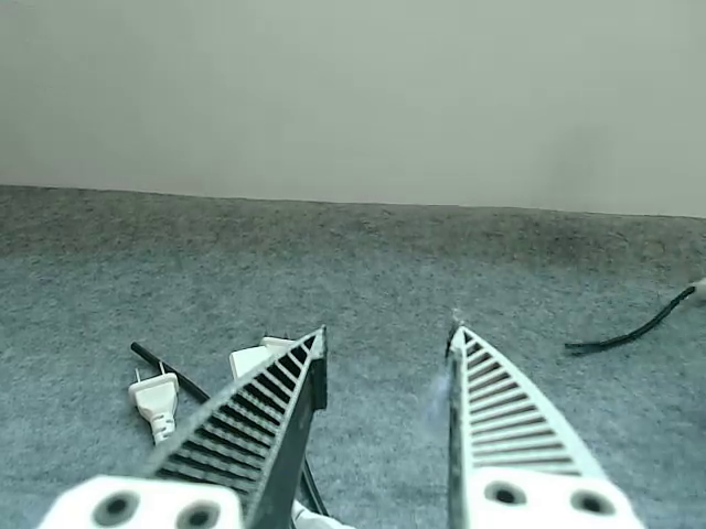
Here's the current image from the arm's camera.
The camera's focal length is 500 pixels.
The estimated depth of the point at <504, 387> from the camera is 11 centimeters.
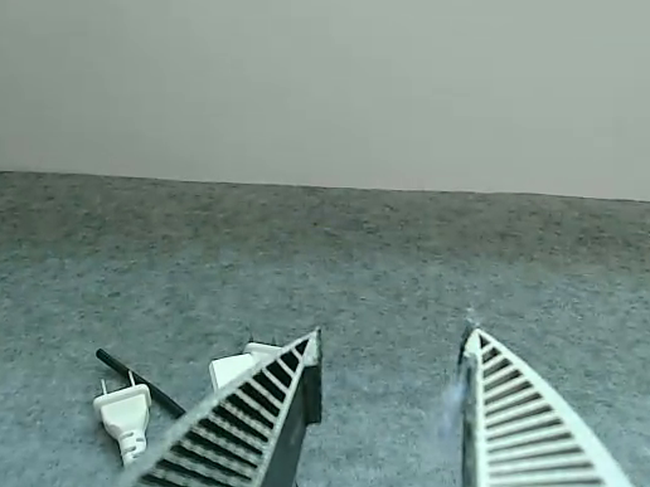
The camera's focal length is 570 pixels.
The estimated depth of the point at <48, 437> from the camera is 25 centimeters.
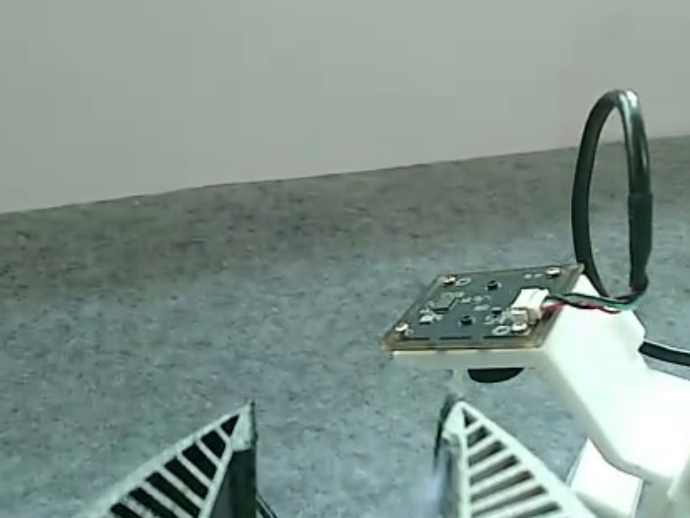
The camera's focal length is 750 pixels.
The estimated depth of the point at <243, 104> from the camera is 47 centimeters.
